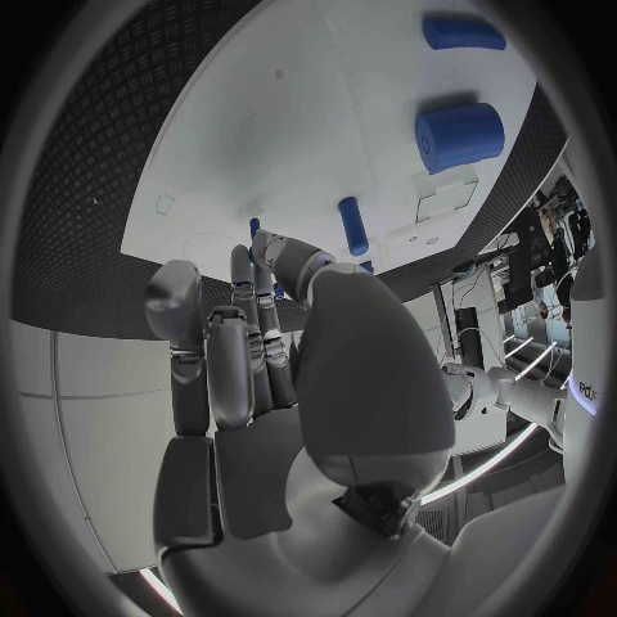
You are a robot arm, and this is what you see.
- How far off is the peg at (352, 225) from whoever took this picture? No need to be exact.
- 13 centimetres
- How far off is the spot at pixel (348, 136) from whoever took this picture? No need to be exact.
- 8 centimetres
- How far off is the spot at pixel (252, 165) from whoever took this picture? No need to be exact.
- 9 centimetres
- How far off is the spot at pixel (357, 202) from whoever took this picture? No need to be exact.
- 14 centimetres
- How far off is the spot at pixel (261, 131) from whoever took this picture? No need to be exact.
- 7 centimetres
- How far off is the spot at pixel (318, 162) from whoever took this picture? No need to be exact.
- 10 centimetres
